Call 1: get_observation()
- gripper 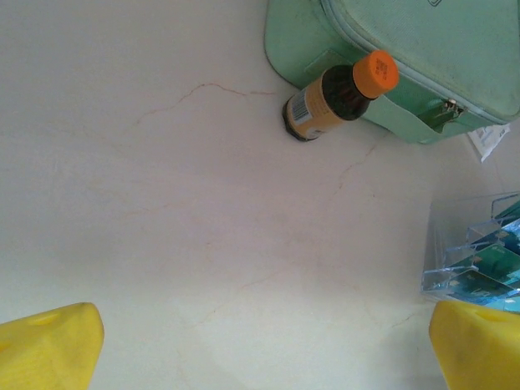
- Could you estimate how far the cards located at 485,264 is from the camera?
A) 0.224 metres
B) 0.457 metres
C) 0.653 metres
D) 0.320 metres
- D
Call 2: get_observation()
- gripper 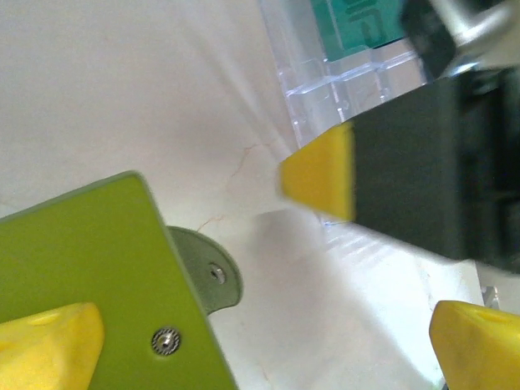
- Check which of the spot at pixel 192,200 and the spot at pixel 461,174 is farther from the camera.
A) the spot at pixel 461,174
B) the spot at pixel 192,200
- B
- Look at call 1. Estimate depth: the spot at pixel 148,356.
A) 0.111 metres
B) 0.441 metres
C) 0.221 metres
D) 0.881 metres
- C
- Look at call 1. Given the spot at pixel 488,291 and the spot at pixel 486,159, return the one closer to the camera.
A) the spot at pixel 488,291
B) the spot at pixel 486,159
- A
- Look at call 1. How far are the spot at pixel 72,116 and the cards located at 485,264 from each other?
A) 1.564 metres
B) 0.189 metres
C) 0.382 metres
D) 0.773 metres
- C
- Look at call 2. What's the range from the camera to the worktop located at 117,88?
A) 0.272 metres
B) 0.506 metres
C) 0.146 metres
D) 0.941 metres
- C
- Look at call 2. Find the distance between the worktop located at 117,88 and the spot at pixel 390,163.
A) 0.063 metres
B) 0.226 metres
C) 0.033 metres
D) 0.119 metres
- D
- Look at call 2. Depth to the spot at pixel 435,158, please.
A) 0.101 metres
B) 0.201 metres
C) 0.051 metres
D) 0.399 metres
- A
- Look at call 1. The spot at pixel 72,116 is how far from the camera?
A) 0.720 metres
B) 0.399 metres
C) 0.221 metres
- C
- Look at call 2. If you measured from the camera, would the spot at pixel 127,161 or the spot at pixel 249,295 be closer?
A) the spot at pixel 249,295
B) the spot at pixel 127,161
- B
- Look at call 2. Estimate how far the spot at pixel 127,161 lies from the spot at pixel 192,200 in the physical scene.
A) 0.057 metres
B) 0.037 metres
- B
